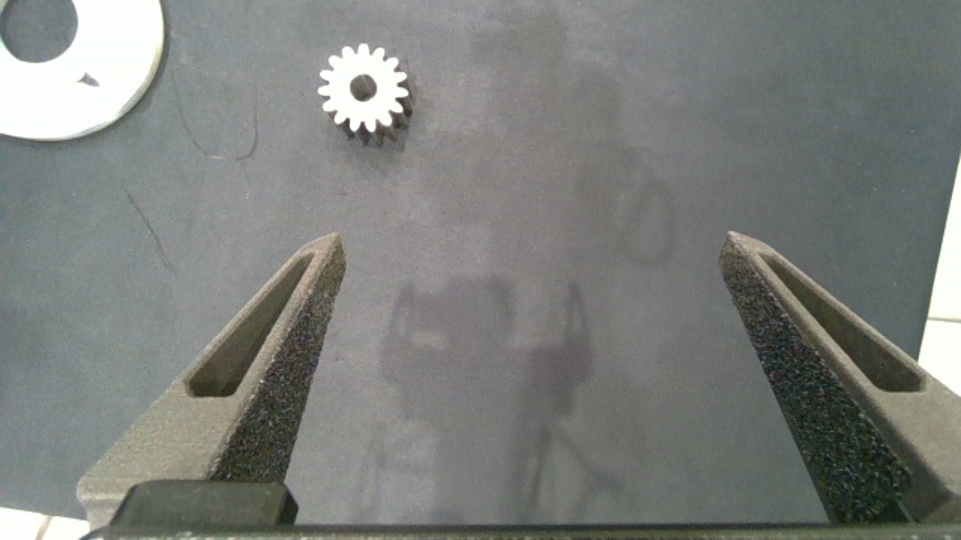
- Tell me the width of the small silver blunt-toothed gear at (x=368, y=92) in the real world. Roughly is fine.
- About 5 centimeters across.
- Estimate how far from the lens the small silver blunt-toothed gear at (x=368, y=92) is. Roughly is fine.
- The small silver blunt-toothed gear at (x=368, y=92) sits about 29 centimeters away.
